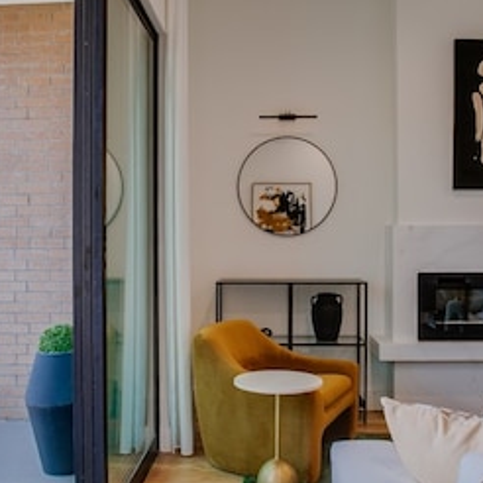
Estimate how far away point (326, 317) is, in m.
3.900
